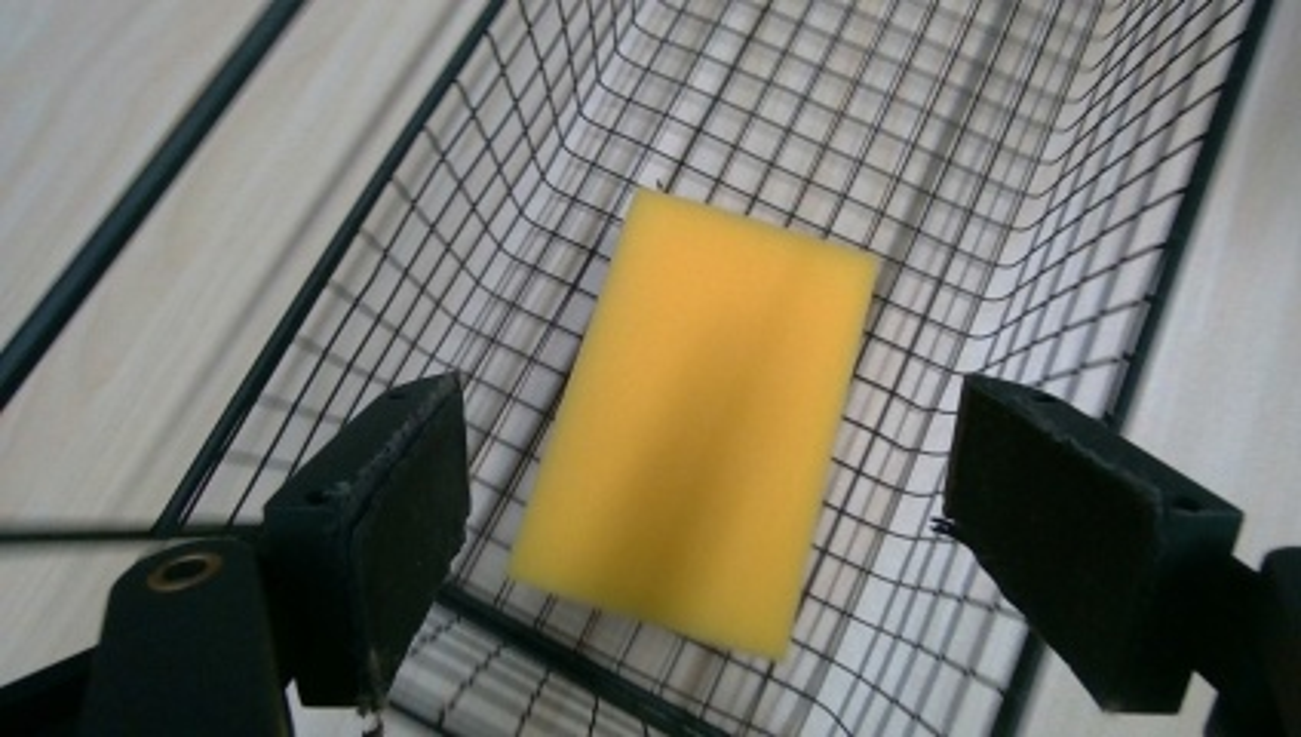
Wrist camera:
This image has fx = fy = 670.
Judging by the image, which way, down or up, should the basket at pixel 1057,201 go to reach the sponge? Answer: Down
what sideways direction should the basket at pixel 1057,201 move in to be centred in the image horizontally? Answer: Left
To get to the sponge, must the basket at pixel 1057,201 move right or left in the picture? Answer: Left
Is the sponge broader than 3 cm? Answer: Yes
